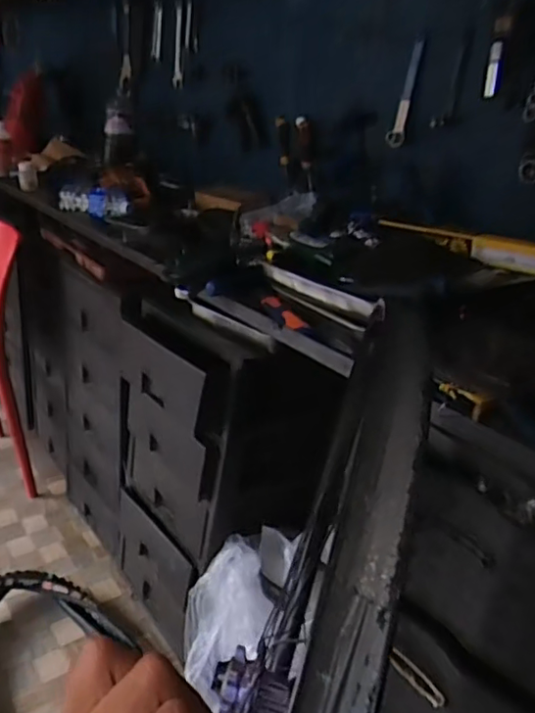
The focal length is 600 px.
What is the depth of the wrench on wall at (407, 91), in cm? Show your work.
Endpoints: (420, 36), (392, 148)
Physical size ~ 21.2 cm
Apparent size = sqrt((420 - 392)**2 + (148 - 36)**2) = 115 px
Depth = focal length * physical size / apparent size = 600 * 21.2 / 115 = 110.6 cm
